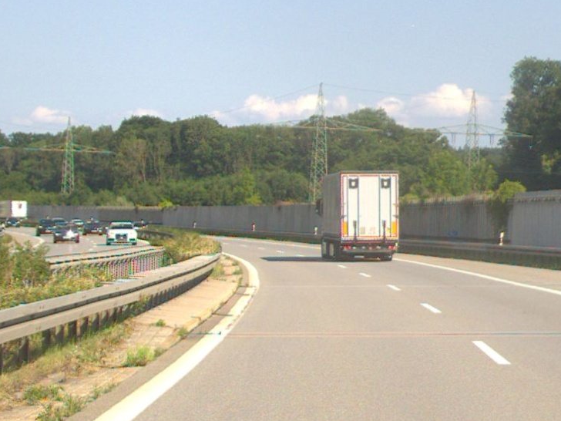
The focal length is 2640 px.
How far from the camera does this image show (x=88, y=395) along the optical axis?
24169 mm

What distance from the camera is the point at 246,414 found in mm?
21564

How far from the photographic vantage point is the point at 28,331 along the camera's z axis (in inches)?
903

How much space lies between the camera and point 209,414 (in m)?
21.6

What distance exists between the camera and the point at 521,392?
24.4 metres

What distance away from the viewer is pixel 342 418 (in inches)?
821

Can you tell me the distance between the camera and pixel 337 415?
21533mm

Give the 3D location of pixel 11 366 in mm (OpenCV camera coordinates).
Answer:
(-2587, 1495, 25578)

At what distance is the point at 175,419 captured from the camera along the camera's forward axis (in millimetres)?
20705

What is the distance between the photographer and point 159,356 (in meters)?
30.0
